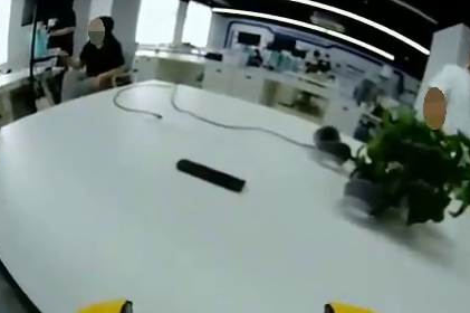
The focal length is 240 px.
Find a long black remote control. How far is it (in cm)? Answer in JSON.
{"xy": [213, 176], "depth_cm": 49.5}
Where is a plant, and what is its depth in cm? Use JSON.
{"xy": [421, 167], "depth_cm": 38.6}
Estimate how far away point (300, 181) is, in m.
0.554
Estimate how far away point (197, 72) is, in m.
3.002
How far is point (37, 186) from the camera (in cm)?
36.1
